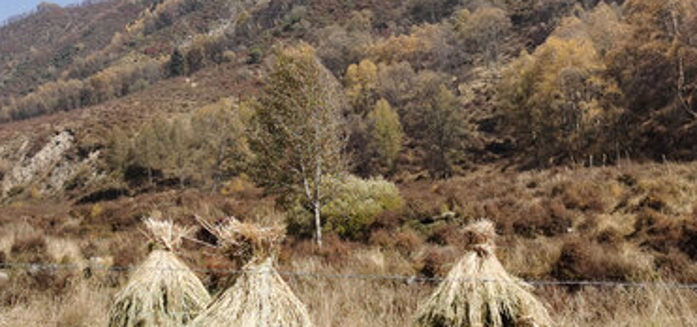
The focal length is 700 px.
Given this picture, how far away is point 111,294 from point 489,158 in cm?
5177

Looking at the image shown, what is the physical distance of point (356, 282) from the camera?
13304 millimetres

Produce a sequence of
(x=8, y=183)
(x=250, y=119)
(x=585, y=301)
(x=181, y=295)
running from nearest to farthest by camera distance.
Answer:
1. (x=181, y=295)
2. (x=585, y=301)
3. (x=250, y=119)
4. (x=8, y=183)

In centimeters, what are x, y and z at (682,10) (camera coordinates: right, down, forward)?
(2623, -1251, 6158)

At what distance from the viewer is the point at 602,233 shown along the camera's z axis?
20.9 meters

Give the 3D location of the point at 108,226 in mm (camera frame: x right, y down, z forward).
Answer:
(-9974, 2665, 27765)

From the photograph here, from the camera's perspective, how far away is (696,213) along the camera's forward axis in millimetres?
21642

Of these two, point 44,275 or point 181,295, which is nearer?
point 181,295

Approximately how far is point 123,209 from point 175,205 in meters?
2.61

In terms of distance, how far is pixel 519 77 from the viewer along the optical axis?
58576 mm

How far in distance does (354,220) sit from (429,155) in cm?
3824

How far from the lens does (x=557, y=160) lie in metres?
53.7

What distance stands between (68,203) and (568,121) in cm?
3991

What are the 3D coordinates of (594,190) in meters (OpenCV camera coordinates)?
(8.88, 0.94, 28.36)

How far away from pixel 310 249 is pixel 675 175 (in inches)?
744

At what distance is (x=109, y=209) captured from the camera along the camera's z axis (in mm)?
34413

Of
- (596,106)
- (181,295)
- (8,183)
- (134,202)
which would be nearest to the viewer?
(181,295)

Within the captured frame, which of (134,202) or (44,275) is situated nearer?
(44,275)

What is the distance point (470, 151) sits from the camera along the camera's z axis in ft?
209

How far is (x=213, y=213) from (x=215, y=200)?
6332 mm

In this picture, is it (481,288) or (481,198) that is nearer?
(481,288)

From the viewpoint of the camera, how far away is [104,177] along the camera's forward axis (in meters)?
66.4

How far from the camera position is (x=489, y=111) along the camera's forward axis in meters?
71.7
